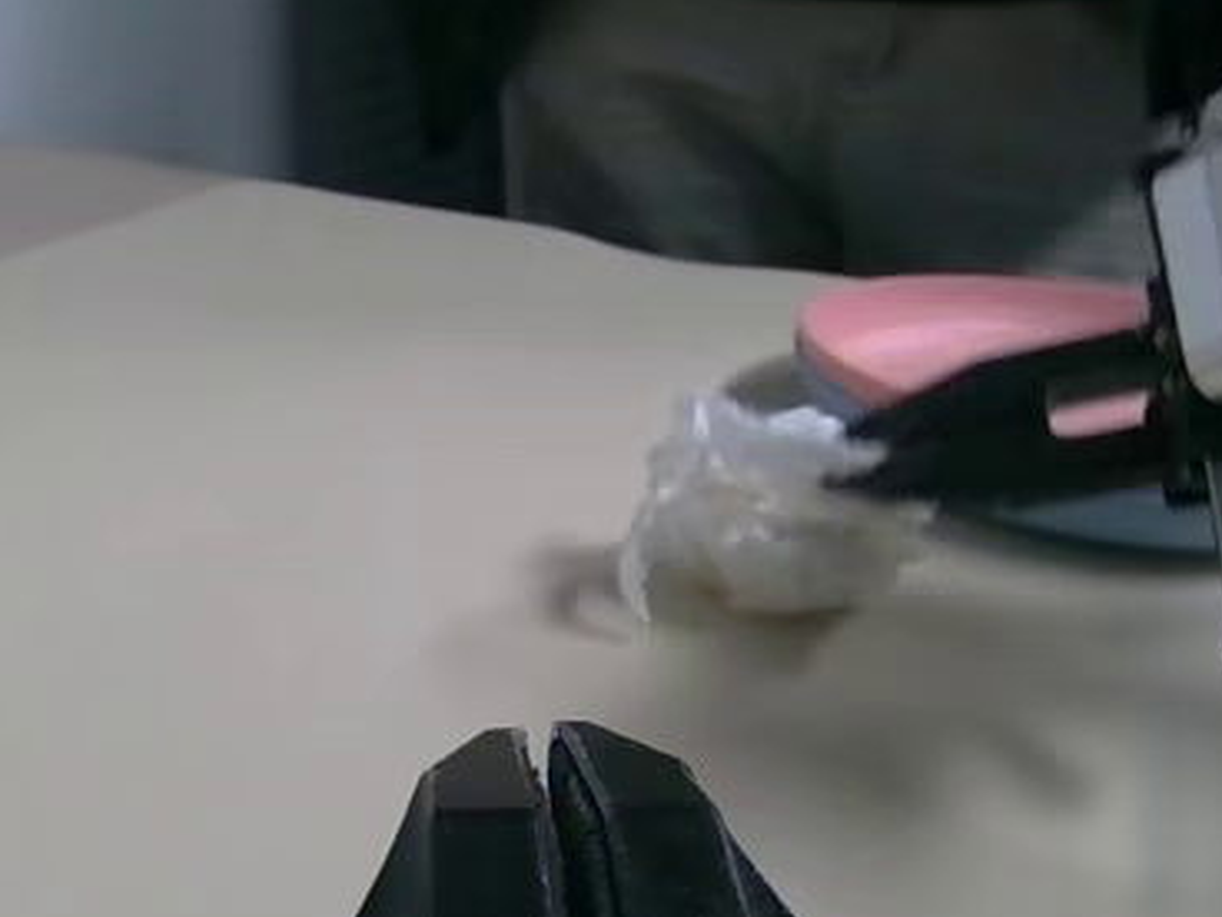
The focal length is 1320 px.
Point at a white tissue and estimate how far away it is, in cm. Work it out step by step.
Location: (738, 516)
Edge pixels: (768, 414), (776, 614)
Size in the image = √((776 - 768)² + (614 - 414)²) = 200 px
Physical size ≈ 4.8 cm
Depth = focal length × physical size / size in the image = 1320 × 4.8 / 200 = 31.7 cm
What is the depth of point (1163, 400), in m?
0.247
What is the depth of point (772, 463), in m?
0.299
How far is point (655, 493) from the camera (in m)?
0.319
